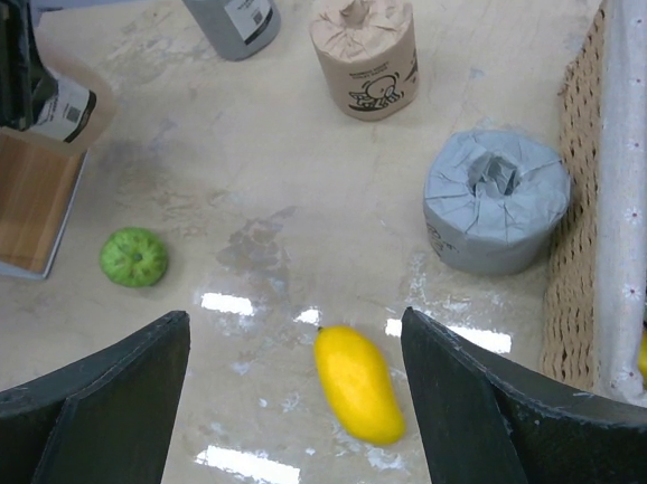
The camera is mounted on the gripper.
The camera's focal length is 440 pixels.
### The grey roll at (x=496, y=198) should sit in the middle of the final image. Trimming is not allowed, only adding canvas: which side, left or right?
right

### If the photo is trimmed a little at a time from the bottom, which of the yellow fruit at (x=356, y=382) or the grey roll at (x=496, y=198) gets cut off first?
the yellow fruit

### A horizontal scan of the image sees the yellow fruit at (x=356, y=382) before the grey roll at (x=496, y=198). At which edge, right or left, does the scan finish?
right

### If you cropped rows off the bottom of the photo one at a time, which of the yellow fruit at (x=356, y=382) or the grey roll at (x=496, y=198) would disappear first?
the yellow fruit

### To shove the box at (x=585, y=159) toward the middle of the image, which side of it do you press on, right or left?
right

